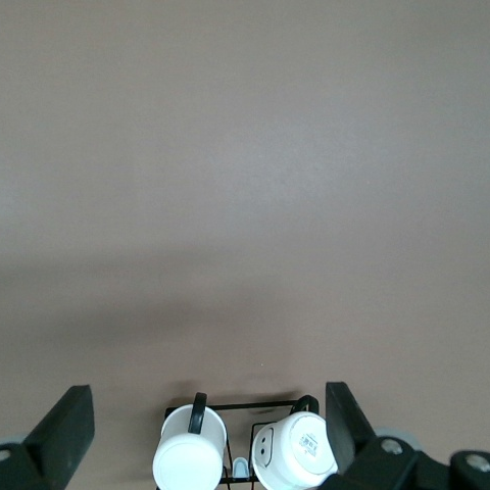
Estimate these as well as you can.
Operator: Say the depth of the cup seen at (187, 463). Give it in inches. Round it. Digits only.
Robot: 19
Operator: gripper has to go left to reach the cup seen at (187, 463)?
Robot: yes
Operator: Up or down from the gripper's aim in the wrist cam: how far to the cup seen at (187, 463) (inches)? Round it. Digits only. Count down as positive.
Robot: +9
